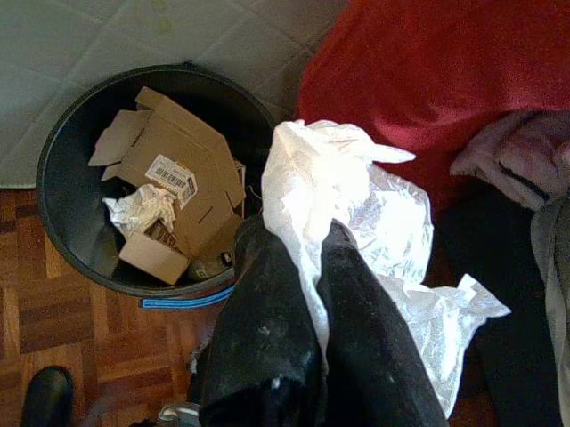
### depth from camera for point x=435, y=110
Give it in mm.
295

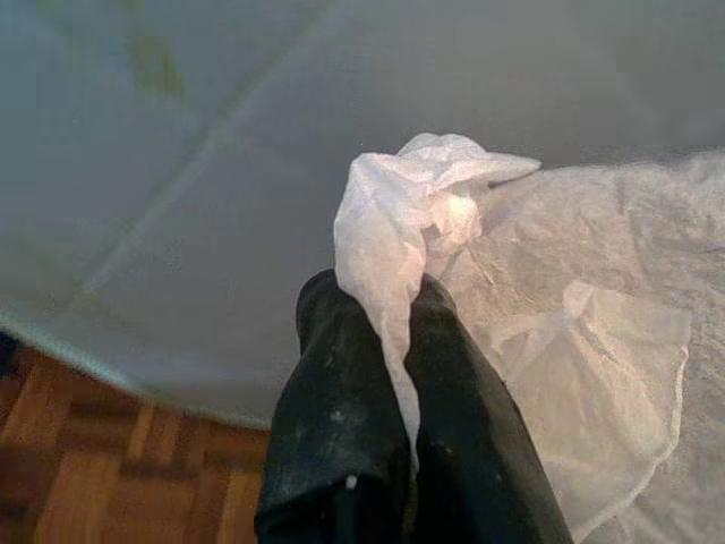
### depth from camera for point x=276, y=181
Give it in mm.
174

